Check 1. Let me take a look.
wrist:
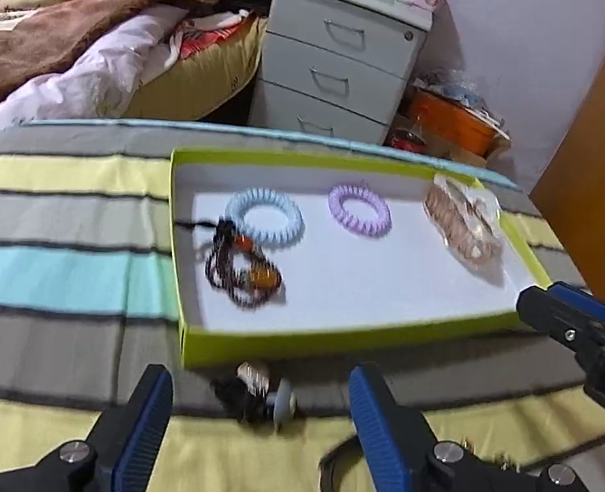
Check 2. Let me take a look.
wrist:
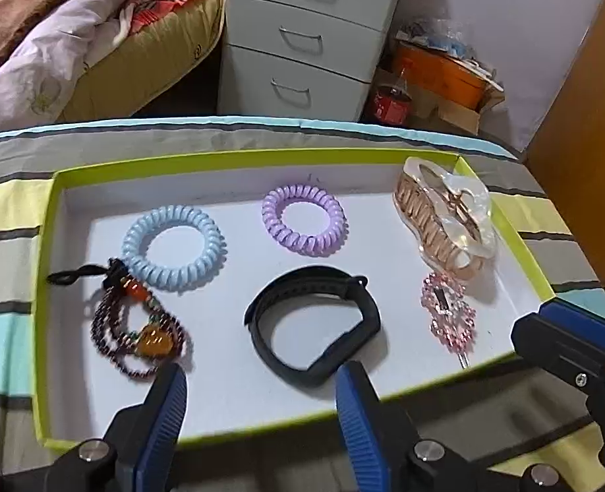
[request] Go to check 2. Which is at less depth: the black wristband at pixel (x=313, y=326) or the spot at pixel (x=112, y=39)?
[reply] black wristband at pixel (x=313, y=326)
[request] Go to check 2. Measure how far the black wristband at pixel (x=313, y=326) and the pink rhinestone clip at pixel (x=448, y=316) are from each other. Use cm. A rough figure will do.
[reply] 8
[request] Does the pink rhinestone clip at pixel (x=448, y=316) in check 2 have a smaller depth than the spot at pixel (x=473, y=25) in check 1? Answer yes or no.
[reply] Yes
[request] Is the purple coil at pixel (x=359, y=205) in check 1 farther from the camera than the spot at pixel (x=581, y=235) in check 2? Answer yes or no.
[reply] No
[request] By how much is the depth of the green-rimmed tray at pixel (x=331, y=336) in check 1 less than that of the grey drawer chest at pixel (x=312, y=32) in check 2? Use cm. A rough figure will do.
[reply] 66
